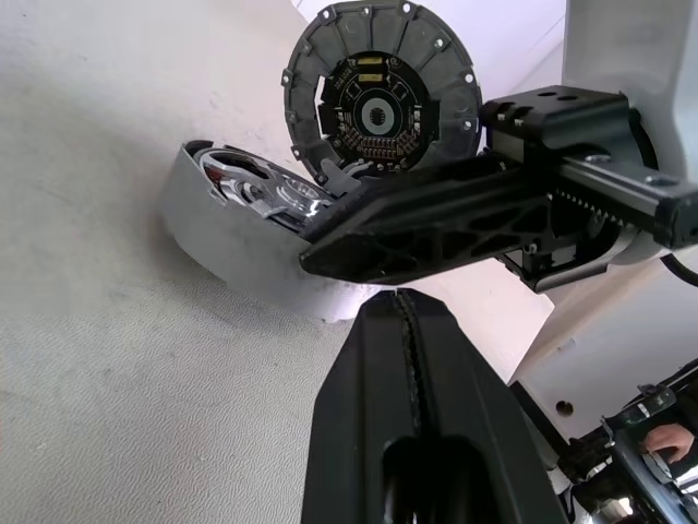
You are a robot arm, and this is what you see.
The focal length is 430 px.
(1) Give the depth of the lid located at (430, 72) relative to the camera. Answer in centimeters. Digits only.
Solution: 14
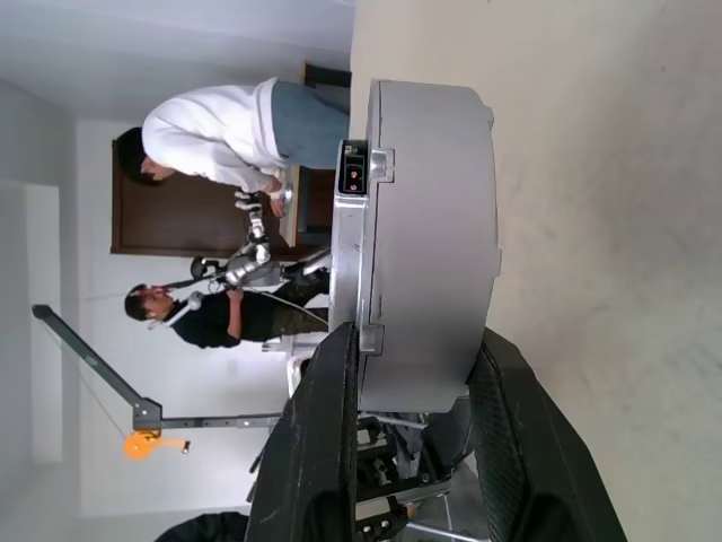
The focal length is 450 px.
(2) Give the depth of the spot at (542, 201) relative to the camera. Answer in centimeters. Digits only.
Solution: 22
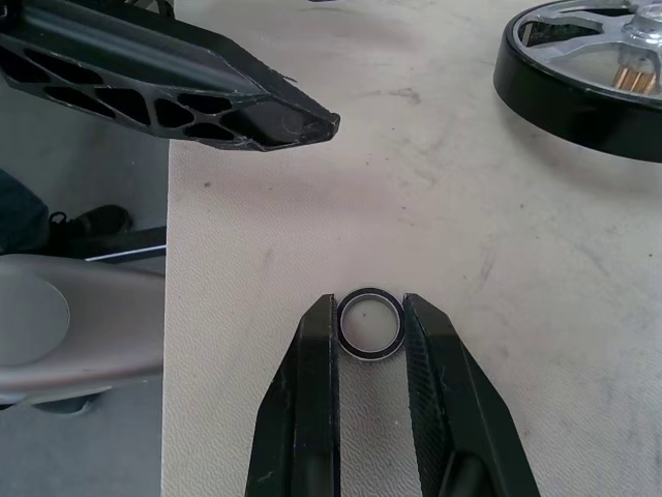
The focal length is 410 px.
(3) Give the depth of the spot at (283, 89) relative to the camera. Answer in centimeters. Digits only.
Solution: 8
